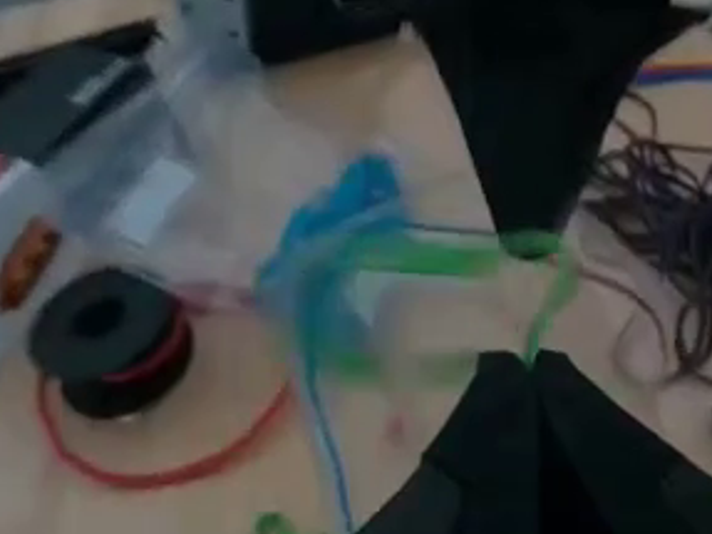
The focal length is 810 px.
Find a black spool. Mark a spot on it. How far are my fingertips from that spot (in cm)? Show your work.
Where the fingertips would meet: at (539, 390), depth ≈ 11.0 cm
Black spool: at (115, 334), depth ≈ 36.3 cm
Ahead = object depth − fingertip depth = 36.3 − 11.0 = 25.3 cm
Right of the fingertips ≈ -16.9 cm
Down from the fingertips ≈ 1.9 cm
Total distance = √(ahead² + right² + down²) = √(25.3² + (-16.9)² + 1.9²) = 30.5 cm
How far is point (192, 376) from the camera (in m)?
0.385
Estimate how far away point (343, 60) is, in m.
0.544
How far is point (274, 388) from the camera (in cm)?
37.5
